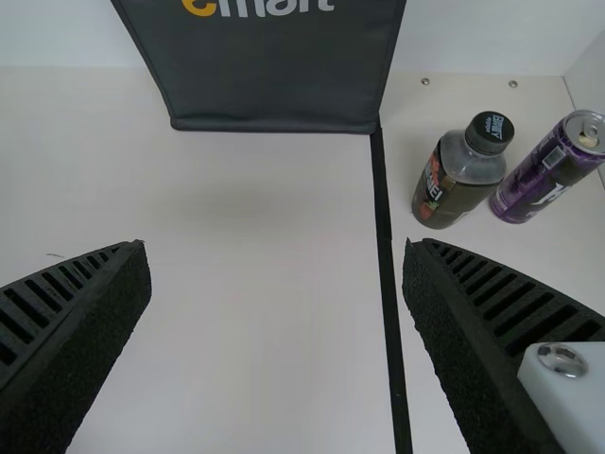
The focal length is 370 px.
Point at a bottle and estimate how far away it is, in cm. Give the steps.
Position in the image: (465, 169)
Opposite edges: (437, 144), (488, 195)
Apparent size = √((488 − 437)² + (195 − 144)²) = 72 px
Actual size ≈ 7.6 cm
Distance from the camera = focal length × actual size / apparent size = 370 × 7.6 / 72 = 39.1 cm
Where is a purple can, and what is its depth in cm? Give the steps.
Position in the image: (572, 150)
Opposite edges: (535, 148), (568, 189)
Apparent size = √((568 − 535)² + (189 − 148)²) = 53 px
Actual size ≈ 5.6 cm
Distance from the camera = focal length × actual size / apparent size = 370 × 5.6 / 53 = 39.1 cm
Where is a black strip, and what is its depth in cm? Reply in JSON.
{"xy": [402, 430], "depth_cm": 38.3}
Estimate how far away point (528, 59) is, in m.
0.583
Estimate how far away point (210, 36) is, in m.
0.409
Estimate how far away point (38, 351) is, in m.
0.069
